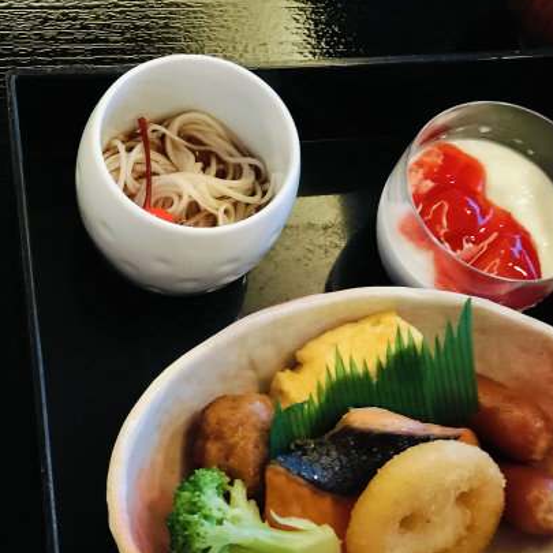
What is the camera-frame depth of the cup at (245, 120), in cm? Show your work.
Edge pixels: (188, 54), (188, 296)
Real size across the line of sight ≈ 8.7 cm
Size in pixels = 296 - 54 = 242 px
Focal length ≈ 990 px
Distance from the camera = focal length * real size / size in pixels = 990 * 8.7 / 242 = 35.6 cm
